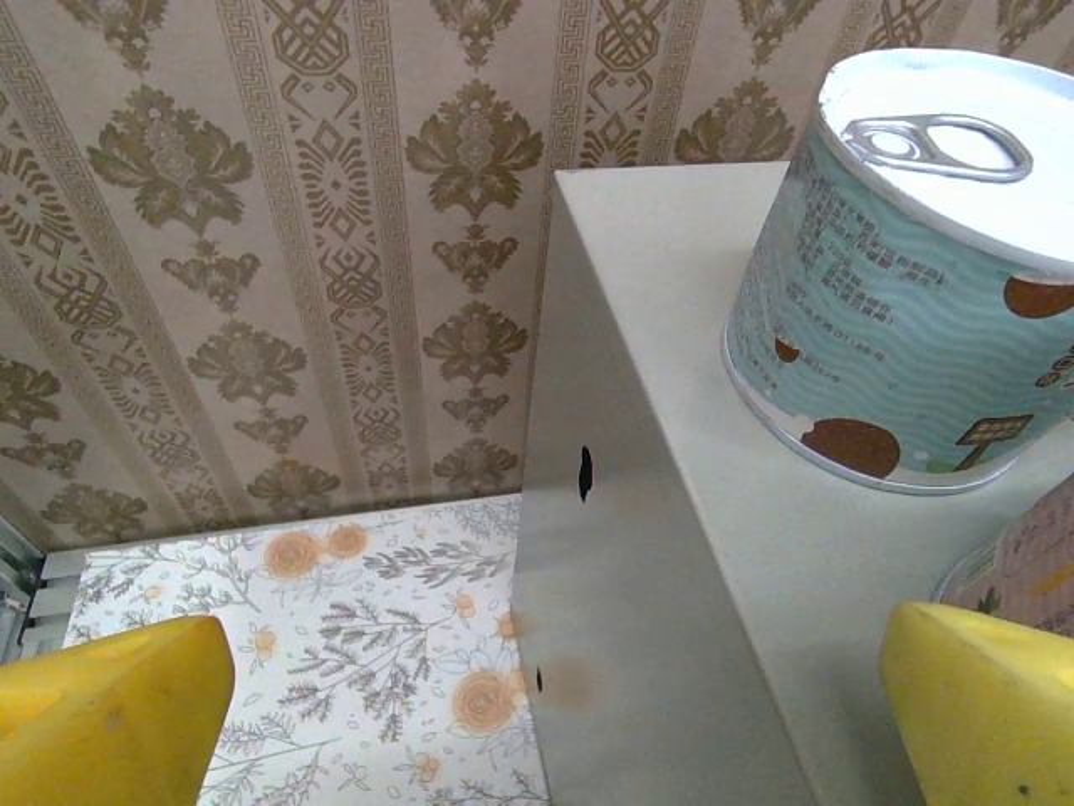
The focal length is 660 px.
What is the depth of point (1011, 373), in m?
0.112
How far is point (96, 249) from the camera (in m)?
0.326
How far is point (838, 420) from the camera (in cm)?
13.5
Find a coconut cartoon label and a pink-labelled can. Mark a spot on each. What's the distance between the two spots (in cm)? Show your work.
Coconut cartoon label: at (896, 340), depth ≈ 11.6 cm
Pink-labelled can: at (1016, 580), depth ≈ 9.8 cm
Gap in the image plane ≈ 3.9 cm
Depth gap = 11.6 - 9.8 = 1.8 cm
Distance = √(gap in the image plane² + depth gap²) = √(3.9² + 1.8²) = 4.3 cm
